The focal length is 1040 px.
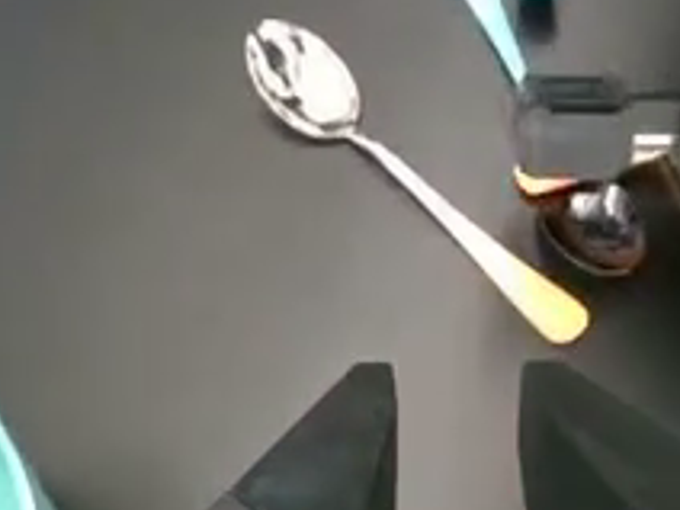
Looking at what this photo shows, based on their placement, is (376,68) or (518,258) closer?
(518,258)

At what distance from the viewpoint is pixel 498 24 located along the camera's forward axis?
420 mm

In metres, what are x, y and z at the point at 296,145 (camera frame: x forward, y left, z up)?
(0.409, 0.017, 0.043)

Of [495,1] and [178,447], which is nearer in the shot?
[178,447]

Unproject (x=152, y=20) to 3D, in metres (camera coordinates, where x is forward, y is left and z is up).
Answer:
(0.441, 0.080, 0.100)

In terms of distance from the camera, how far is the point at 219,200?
1.315ft

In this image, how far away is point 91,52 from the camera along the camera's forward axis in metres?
0.437

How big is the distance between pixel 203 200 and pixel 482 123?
0.113 metres

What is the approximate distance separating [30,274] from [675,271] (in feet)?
0.782

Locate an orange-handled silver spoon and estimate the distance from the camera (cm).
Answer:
(396,161), 39.6 cm

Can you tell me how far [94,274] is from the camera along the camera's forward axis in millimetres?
392

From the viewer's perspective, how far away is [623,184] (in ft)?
1.270

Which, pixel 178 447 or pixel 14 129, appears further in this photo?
pixel 14 129

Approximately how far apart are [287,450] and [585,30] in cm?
36.9

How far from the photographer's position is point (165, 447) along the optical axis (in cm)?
36.1

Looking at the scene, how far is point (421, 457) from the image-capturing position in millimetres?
351

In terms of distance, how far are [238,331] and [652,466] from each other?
0.995ft

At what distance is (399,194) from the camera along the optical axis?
39.5cm
